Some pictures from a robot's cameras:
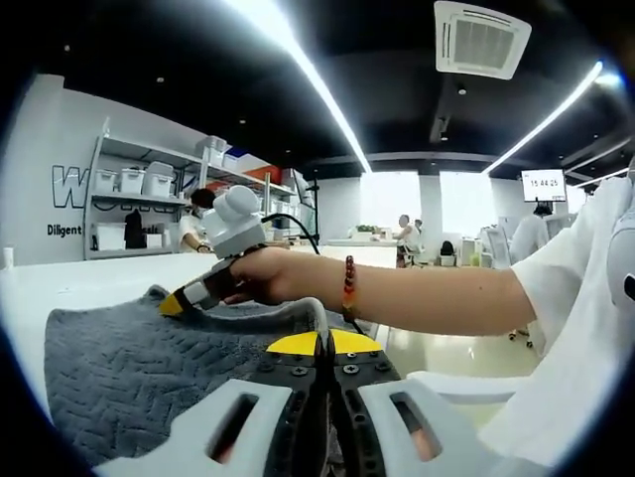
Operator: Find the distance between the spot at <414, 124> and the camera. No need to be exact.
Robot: 329 centimetres
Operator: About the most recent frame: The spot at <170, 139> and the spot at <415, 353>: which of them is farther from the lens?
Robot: the spot at <170, 139>
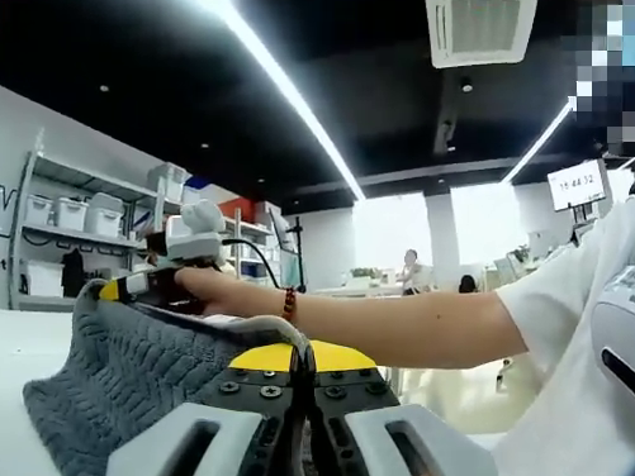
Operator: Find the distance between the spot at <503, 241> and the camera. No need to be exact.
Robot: 489 centimetres
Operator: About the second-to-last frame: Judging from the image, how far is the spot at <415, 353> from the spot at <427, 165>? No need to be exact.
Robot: 501 centimetres
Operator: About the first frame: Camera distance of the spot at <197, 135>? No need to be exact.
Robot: 269 centimetres
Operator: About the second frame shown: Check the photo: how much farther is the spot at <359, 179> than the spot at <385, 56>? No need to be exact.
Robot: 310 centimetres
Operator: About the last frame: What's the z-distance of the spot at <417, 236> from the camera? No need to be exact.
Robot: 548 centimetres
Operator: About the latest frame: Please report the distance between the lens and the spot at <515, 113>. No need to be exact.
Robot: 283 centimetres
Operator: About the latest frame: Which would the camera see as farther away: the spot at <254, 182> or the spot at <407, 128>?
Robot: the spot at <254, 182>
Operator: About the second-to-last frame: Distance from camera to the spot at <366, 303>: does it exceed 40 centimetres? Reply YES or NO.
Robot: NO
